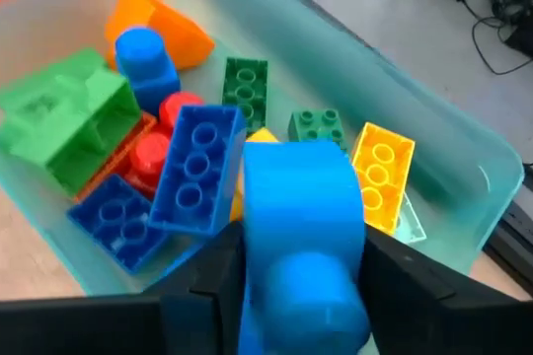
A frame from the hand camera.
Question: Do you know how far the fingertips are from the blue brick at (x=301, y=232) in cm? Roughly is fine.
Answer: 3 centimetres

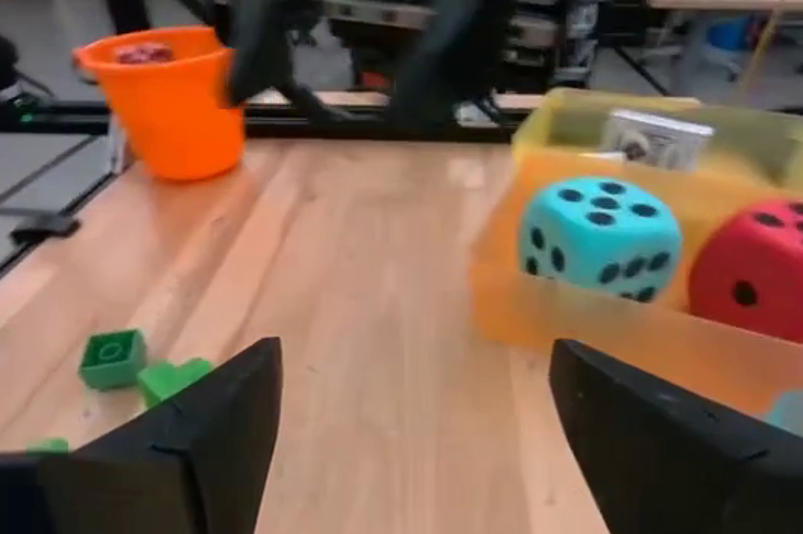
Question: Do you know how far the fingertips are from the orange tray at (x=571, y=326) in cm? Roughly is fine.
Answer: 22 centimetres

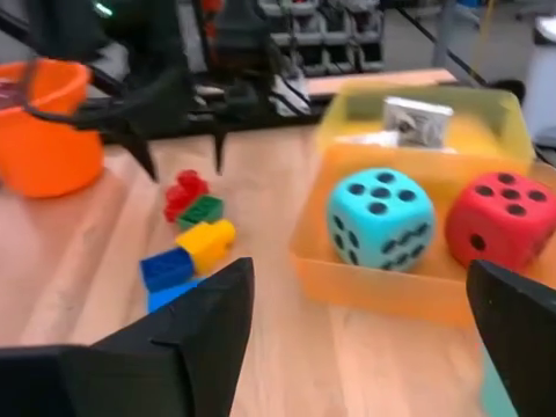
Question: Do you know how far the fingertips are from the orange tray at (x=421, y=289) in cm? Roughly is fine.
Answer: 21 centimetres

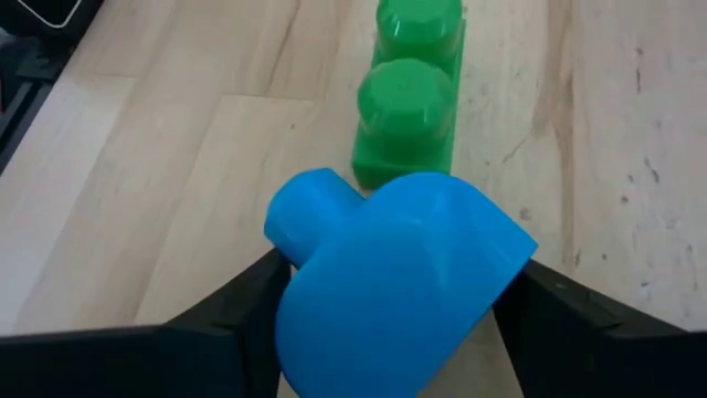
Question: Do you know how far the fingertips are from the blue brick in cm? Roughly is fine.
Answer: 4 centimetres

